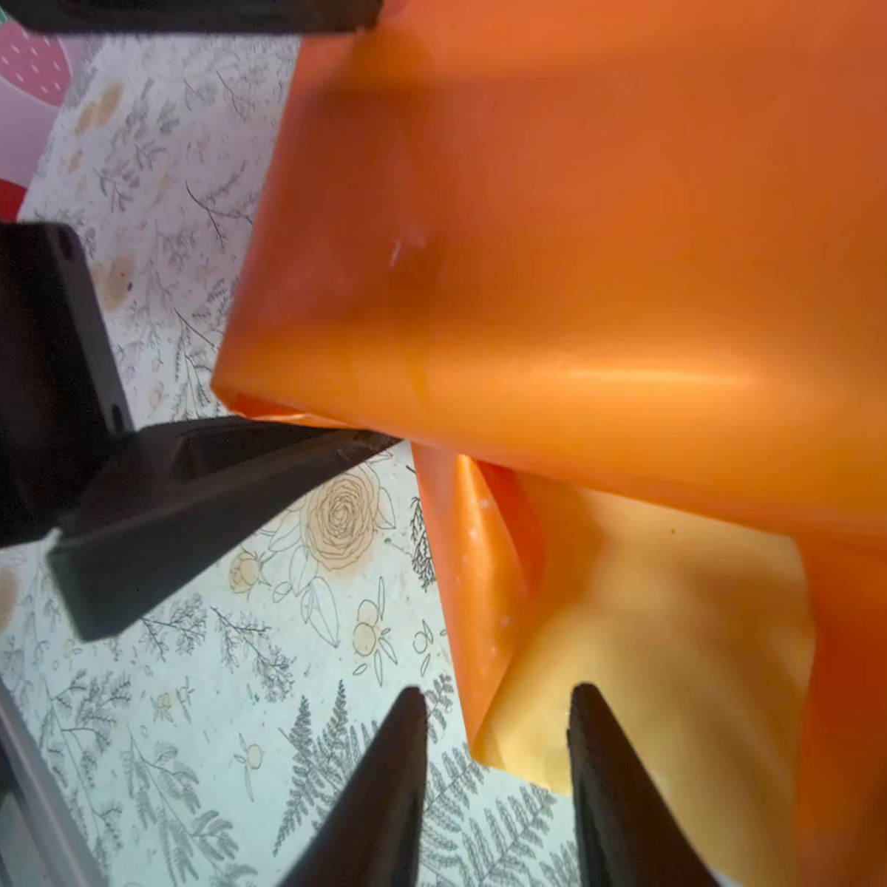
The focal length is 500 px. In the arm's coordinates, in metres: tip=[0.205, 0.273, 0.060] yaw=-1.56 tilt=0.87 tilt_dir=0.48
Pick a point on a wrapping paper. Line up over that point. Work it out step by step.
Wrapping paper: pixel (548, 189)
Going straight down, the gripper lands at: (585, 681)
Offset right in the image ≈ 0.025 m (measured in the arm's xy plane; from this camera angle, the point appears left of the landing spot)
Offset up in the image ≈ 0.078 m
Image right, in the arm's axes = (cos(yaw), sin(yaw)) = (cos(-1.56), sin(-1.56)) = (0.011, -1.000)
Image up, in the arm's axes = (-sin(yaw), cos(yaw)) = (1.000, 0.011)
Move = offset right × image right + offset up × image up = 0.025 × (0.011, -1.000) + 0.078 × (1.000, 0.011) = (0.078, -0.024) m
New position = tip + move = (0.205, 0.273) + (0.078, -0.024) = (0.283, 0.249) m
Length of the move = √(0.078² + (-0.024)²) = 0.082 m
Lined up to begin with (within 0.02 m)? 0.082 ≥ 0.02, so no
